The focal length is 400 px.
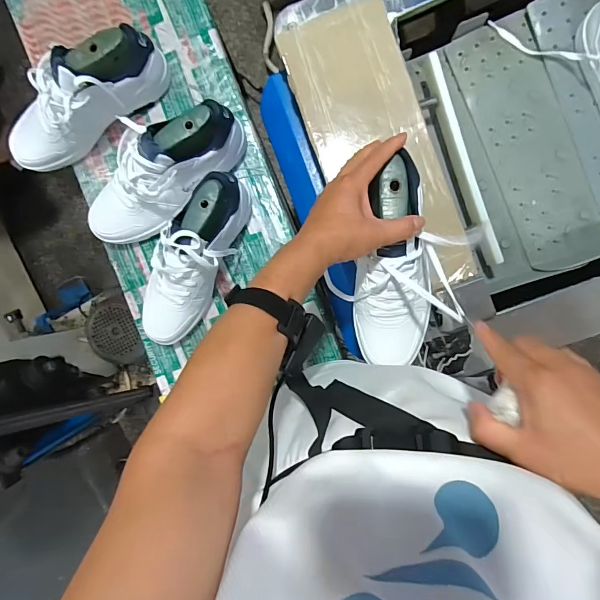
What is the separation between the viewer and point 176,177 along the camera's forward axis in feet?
1.95

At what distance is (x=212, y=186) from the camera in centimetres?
56.1

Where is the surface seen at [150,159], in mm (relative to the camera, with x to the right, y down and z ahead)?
(-209, -195, 558)

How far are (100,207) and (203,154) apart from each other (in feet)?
0.65

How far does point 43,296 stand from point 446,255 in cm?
140.9

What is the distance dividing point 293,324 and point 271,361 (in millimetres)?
46

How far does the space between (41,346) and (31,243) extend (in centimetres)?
67.0

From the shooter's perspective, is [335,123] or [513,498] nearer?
[513,498]

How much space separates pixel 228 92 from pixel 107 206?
0.27 meters

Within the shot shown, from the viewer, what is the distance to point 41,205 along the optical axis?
1.35m

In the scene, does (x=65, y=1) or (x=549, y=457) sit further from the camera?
(x=65, y=1)

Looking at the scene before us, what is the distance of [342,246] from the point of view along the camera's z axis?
425mm

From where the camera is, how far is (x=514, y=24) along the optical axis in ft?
2.02

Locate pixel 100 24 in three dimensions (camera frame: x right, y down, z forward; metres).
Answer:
(-0.332, -0.458, 0.670)

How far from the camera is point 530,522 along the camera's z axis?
280 mm

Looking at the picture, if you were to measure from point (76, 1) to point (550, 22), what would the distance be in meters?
0.75

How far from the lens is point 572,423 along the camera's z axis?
303 millimetres

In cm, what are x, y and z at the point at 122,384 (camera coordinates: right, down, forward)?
(-52.1, 24.8, 115.9)

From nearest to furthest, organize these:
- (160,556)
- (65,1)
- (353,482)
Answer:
1. (160,556)
2. (353,482)
3. (65,1)

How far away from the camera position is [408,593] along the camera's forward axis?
221mm

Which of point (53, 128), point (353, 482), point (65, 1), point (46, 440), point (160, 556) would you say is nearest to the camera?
point (160, 556)

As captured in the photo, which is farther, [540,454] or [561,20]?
[561,20]

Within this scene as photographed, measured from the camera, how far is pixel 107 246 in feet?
2.27
